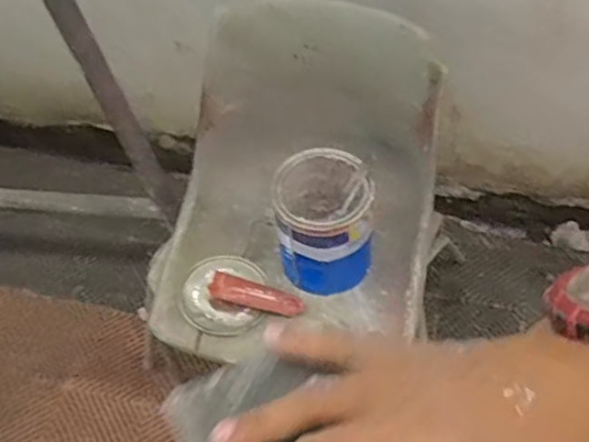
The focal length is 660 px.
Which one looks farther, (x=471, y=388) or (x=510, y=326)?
(x=510, y=326)

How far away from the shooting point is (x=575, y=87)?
1472 mm

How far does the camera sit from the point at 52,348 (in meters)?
1.595

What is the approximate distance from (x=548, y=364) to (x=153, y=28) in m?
1.444

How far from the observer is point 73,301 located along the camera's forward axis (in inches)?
64.80

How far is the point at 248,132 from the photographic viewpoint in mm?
1199

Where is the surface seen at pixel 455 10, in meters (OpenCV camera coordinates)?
(0.337, -0.440, 1.376)

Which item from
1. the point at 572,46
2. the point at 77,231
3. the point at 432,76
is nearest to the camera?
the point at 432,76

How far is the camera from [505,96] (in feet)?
5.044

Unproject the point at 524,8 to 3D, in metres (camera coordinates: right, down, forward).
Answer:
(0.467, -0.431, 1.332)

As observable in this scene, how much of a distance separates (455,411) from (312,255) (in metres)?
0.804

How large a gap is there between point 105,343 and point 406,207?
81.5 centimetres

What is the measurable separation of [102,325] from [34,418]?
24.6 centimetres

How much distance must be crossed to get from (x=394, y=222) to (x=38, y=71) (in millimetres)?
1181

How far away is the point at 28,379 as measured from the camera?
1570 mm

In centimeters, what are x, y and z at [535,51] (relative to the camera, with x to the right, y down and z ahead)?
(51.9, -36.4, 141.0)

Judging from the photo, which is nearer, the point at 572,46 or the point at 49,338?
the point at 572,46

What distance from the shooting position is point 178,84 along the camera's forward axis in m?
1.730

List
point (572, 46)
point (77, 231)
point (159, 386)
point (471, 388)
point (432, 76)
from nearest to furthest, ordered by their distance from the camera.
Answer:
point (471, 388) → point (432, 76) → point (572, 46) → point (159, 386) → point (77, 231)

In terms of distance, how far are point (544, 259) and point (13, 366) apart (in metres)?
1.320

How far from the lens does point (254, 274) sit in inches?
47.02

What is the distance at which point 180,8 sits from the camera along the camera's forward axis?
1.501 m

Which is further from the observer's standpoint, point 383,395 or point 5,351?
point 5,351
